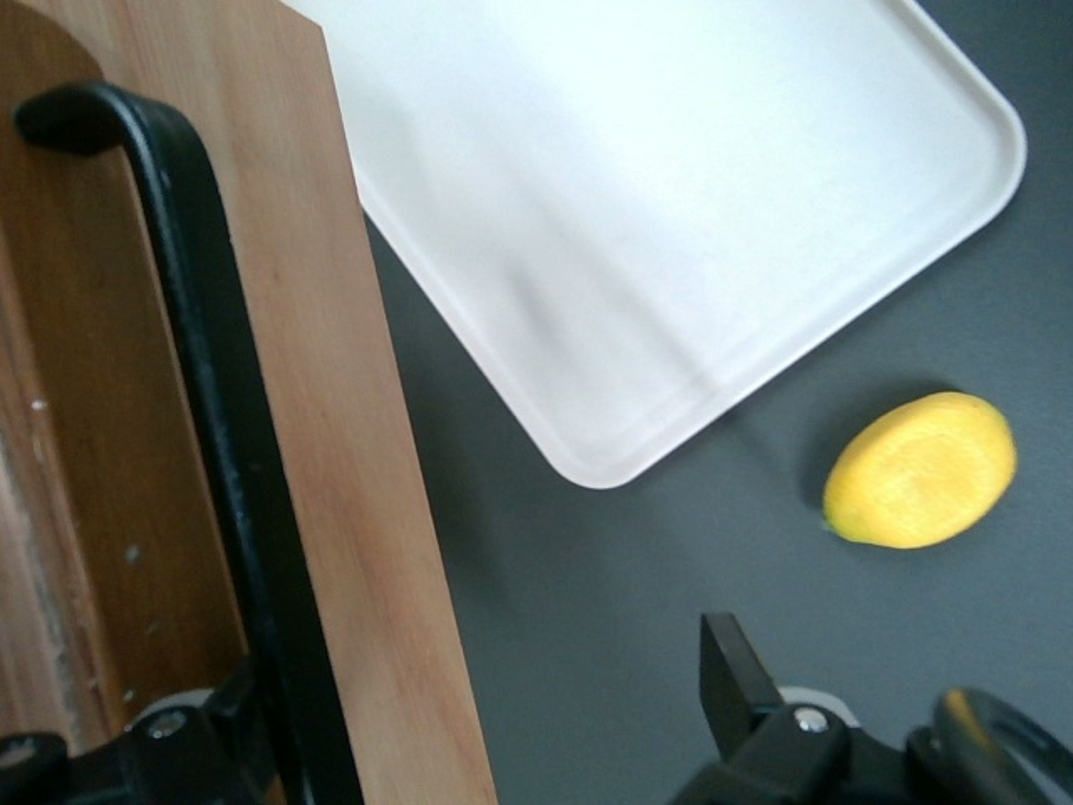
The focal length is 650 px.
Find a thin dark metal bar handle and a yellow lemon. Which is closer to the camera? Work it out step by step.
Thin dark metal bar handle: pixel (88, 118), depth ~ 11.4 cm
Yellow lemon: pixel (929, 468), depth ~ 27.5 cm
Compare the depths: 11.4 < 27.5
Answer: thin dark metal bar handle
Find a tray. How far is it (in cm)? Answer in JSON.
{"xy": [642, 200], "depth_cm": 34.1}
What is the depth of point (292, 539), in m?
0.121
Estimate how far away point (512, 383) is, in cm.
38.2
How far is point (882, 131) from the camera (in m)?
0.297
